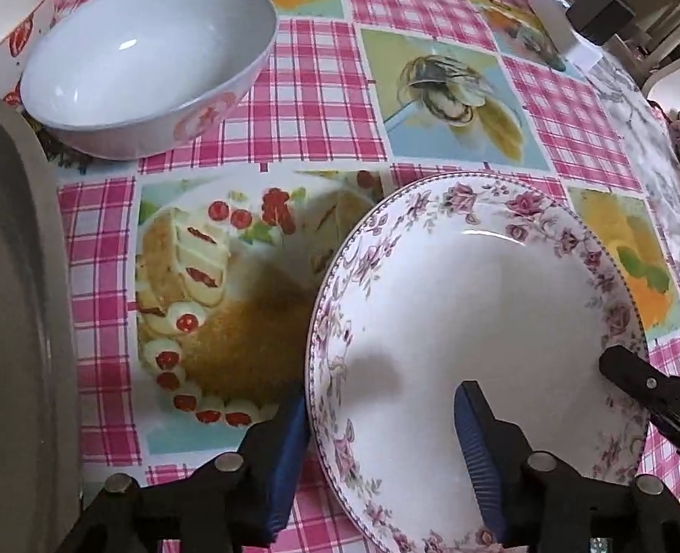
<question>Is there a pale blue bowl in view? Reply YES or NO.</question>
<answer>YES</answer>
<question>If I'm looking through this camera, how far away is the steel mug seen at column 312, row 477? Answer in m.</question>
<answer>This image doesn't seem to have a steel mug in it.</answer>
